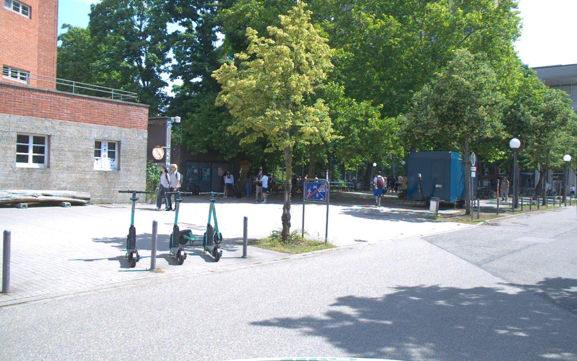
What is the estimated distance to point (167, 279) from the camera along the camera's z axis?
7762mm

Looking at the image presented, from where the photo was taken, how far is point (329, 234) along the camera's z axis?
14.5 meters

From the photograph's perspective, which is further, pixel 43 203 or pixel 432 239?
pixel 43 203

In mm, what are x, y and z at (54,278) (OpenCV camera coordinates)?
(-3636, 1460, 7394)

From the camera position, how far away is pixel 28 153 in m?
17.7

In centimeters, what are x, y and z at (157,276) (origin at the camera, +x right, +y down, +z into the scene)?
(-221, 153, 791)

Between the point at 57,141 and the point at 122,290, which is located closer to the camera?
the point at 122,290

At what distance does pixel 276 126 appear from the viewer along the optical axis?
1104 cm

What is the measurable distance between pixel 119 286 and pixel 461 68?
20362 millimetres

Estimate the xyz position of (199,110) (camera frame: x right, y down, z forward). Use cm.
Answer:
(-611, -416, 3172)

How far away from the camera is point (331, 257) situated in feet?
34.4

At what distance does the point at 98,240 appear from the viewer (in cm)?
1109

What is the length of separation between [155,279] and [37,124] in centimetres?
1289

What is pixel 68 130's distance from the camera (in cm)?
1871

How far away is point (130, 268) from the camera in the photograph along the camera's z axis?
27.3 ft

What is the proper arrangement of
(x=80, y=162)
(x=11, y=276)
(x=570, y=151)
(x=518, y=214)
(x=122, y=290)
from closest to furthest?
(x=122, y=290) → (x=11, y=276) → (x=80, y=162) → (x=518, y=214) → (x=570, y=151)

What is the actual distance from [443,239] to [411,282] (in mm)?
6981

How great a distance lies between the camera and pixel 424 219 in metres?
21.2

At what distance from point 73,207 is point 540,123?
958 inches

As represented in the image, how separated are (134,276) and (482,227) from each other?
1534cm

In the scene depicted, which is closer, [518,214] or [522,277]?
[522,277]

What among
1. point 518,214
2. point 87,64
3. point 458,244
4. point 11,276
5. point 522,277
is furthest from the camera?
point 87,64

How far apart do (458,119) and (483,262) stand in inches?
533
